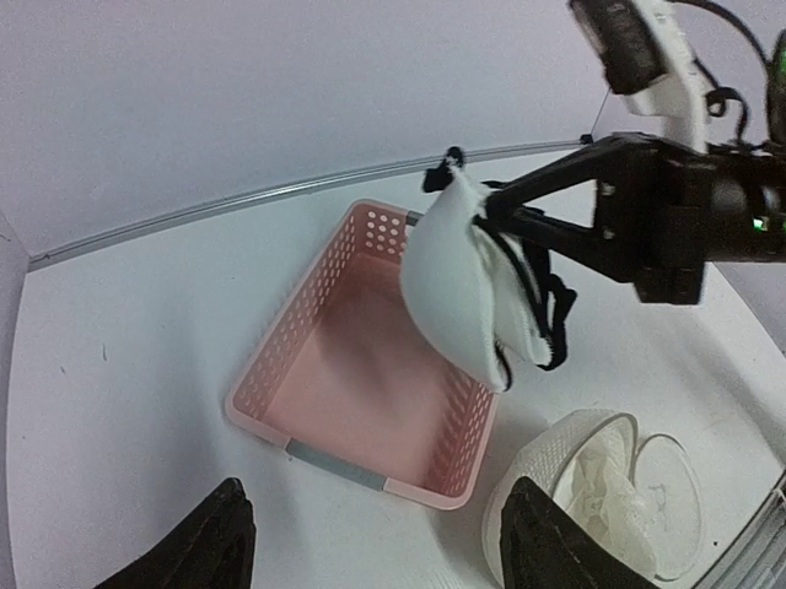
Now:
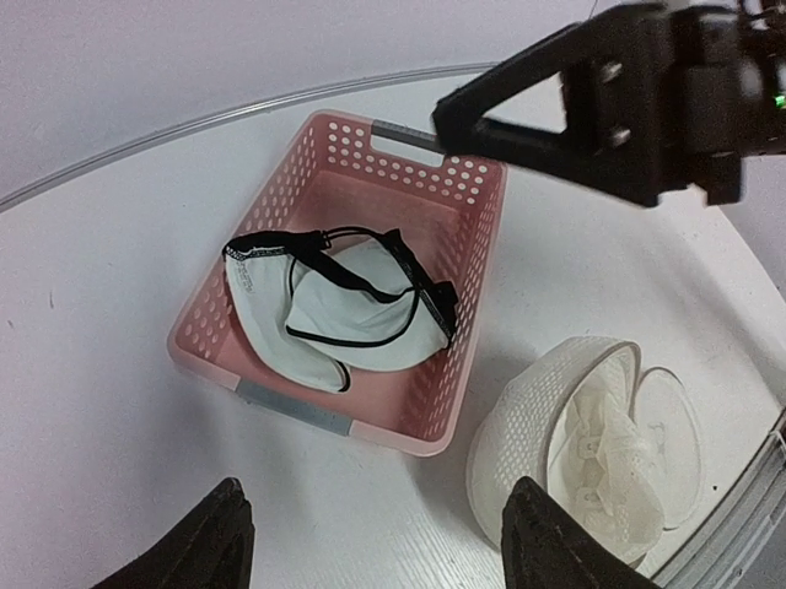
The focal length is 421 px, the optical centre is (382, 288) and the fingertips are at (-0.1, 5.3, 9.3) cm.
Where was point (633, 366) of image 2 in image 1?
[631, 434]
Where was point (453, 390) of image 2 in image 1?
[473, 455]
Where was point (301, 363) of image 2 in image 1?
[340, 428]
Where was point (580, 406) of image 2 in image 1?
[585, 470]
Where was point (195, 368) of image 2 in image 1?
[247, 427]
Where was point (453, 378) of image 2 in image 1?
[473, 445]
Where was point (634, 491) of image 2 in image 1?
[631, 543]
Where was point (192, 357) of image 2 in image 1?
[246, 417]
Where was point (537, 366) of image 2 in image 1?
[546, 434]
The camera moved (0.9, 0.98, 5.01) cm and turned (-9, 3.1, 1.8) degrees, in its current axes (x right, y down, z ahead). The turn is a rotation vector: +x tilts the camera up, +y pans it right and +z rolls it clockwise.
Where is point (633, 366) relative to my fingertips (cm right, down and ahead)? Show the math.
Match in image 1: (631, 434)
Lens distortion: too large to triangulate
Depth by eye ≈ 26.0 cm
Right of the camera ≈ 17.9 cm
Down from the camera ≈ 5.6 cm
Offset = (right, down, depth) − fingertips = (17.9, 5.6, 26.0) − (-0.1, 5.3, 9.3) = (18.0, 0.3, 16.7) cm
Between the fingers? no
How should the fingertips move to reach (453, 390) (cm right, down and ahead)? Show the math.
Match in image 1: (473, 455)
Lens distortion: too large to triangulate
Depth by eye ≈ 28.4 cm
Right of the camera ≈ 4.9 cm
Down from the camera ≈ 7.1 cm
Offset = (right, down, depth) − fingertips = (4.9, 7.1, 28.4) − (-0.1, 5.3, 9.3) = (5.0, 1.8, 19.1) cm
Between the fingers? no
